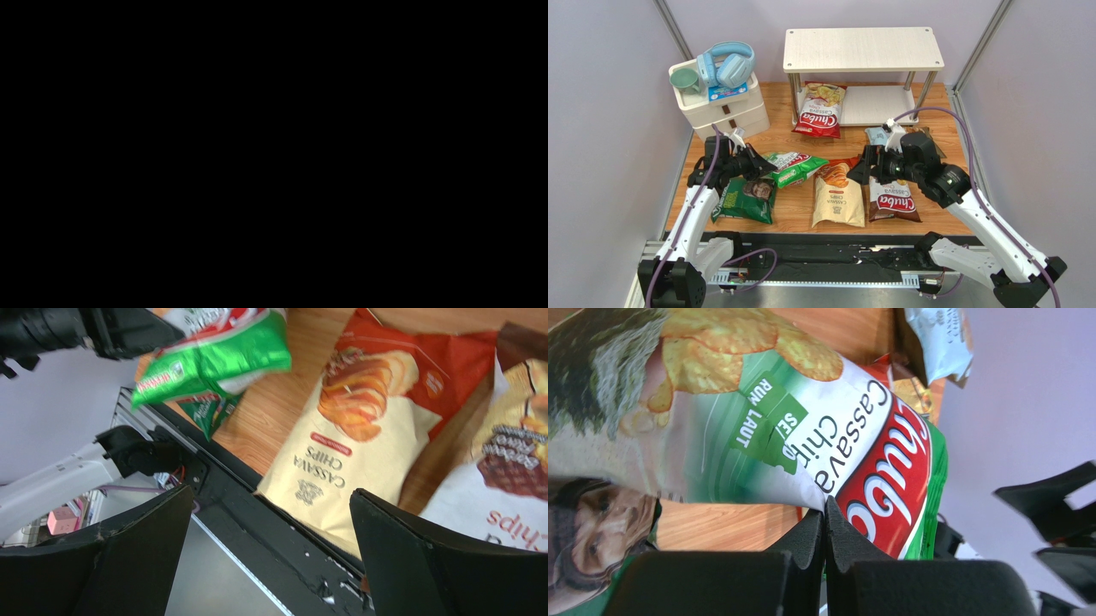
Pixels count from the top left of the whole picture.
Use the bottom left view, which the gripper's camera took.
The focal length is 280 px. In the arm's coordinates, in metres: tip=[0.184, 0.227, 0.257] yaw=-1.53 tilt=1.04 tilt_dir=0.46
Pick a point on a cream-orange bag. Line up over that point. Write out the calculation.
Cream-orange bag: at (361, 436)
Where the gripper would land: (382, 478)
Error right in the image ≈ -0.001 m
Error up in the image ≈ 0.046 m
Image right, in the arm's axes = (cos(yaw), sin(yaw)) = (cos(-1.53), sin(-1.53)) = (0.041, -0.999)
Image up, in the arm's axes = (-sin(yaw), cos(yaw)) = (0.999, 0.041)
Move = error right × image right + error up × image up = -0.001 × (0.041, -0.999) + 0.046 × (0.999, 0.041) = (0.046, 0.003) m
Target = tip + move = (0.184, 0.227) + (0.046, 0.003) = (0.230, 0.230) m
Distance to move = √(0.046² + 0.003²) = 0.046 m
Lined up already (within 0.02 m)? 0.046 ≥ 0.02, so no
